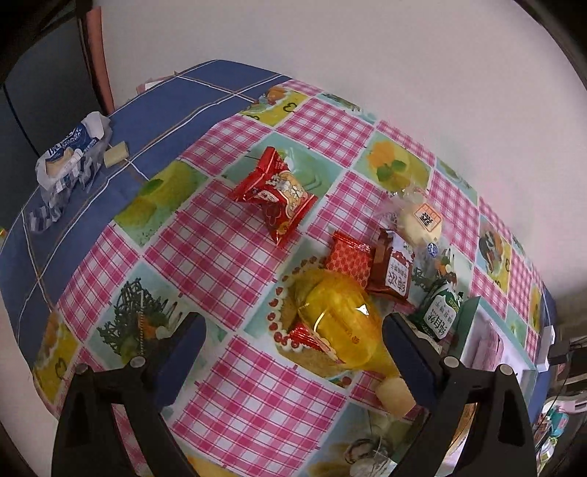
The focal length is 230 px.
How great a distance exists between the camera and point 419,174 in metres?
0.303

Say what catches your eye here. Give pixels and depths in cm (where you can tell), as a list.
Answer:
- checked tablecloth [219, 257]: 20.9 cm
- yellow snack bag [341, 326]: 15.1 cm
- green packet [438, 312]: 19.9 cm
- blue-white wrapper [65, 157]
- round cake [418, 220]: 22.1 cm
- red-orange packet [348, 258]: 21.8 cm

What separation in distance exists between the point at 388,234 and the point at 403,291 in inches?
2.40

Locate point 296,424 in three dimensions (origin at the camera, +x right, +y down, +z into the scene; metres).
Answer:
(0.004, 0.155, 0.160)

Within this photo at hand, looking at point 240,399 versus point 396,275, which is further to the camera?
point 396,275

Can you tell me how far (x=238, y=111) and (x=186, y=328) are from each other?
1.103 ft

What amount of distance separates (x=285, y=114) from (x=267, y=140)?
0.247ft

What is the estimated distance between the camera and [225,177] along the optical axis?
0.246 meters

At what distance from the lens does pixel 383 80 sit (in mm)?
288

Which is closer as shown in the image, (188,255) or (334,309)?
(334,309)

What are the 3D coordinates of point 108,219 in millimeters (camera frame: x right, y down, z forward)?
(-219, -39, 200)

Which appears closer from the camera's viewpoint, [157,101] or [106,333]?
[106,333]

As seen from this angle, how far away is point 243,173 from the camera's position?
25.2 centimetres

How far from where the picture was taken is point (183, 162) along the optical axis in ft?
0.800

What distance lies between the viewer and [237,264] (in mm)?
210

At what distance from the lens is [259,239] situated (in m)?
0.224

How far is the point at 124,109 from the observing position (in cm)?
28.0

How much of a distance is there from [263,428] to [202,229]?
0.200 meters
